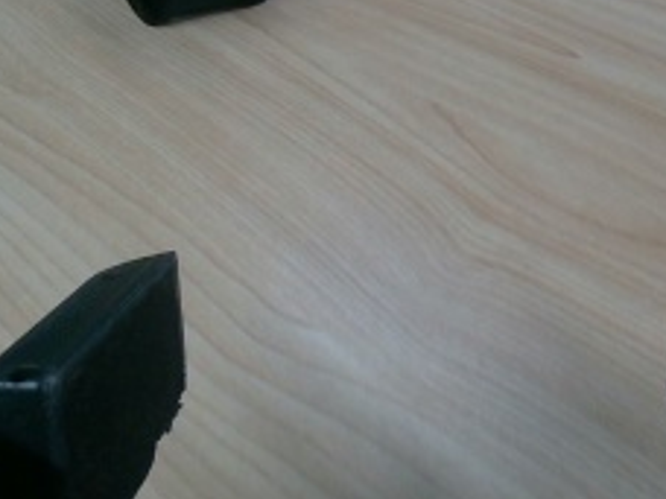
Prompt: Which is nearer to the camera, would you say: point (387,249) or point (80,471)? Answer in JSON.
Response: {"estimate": "point (80,471)"}

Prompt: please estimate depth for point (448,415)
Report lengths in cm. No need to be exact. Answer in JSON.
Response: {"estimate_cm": 16}

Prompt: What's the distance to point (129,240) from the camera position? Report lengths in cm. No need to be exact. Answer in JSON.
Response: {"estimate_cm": 20}

